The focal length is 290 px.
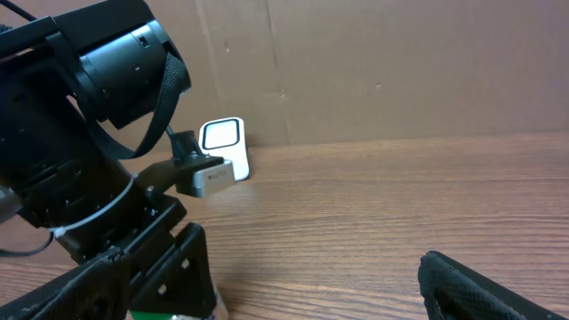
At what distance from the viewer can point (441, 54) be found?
1.668ft

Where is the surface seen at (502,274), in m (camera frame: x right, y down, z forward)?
(0.216, 0.113, 0.280)

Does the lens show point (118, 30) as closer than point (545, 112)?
Yes

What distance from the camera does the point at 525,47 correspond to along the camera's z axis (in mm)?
476

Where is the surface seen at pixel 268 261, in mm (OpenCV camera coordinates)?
(-17, 124, 346)

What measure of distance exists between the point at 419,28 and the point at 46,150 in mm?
549

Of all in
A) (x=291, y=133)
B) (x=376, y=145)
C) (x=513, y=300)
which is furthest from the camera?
(x=291, y=133)

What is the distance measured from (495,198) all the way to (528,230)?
0.063 m

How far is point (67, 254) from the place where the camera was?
1.374 feet

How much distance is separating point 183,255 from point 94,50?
0.139m

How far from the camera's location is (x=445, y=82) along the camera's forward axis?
0.526m

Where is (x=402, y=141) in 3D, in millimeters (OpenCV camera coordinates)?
(241, -34, 577)

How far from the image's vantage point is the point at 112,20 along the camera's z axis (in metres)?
0.166

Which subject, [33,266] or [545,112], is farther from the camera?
[545,112]

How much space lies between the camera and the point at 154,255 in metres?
0.183

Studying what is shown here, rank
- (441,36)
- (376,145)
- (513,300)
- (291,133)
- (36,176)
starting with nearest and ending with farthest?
(513,300), (36,176), (441,36), (376,145), (291,133)

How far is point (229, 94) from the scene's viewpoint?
63.6 cm

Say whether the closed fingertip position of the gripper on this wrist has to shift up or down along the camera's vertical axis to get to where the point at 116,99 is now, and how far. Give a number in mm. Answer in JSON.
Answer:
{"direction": "up", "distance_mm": 70}

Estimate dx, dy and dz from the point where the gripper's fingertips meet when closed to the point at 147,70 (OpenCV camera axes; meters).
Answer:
(-0.081, -0.088, 0.079)

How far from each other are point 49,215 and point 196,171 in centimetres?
9.5

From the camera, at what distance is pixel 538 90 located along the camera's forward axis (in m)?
0.497

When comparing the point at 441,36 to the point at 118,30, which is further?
the point at 441,36

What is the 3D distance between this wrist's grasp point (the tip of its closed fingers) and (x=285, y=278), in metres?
0.244

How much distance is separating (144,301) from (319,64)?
1.641ft

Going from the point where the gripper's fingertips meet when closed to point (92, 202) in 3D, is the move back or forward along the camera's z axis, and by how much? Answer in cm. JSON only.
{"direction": "forward", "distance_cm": 8.1}

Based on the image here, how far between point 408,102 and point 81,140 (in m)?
0.540

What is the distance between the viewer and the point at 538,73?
1.598 ft
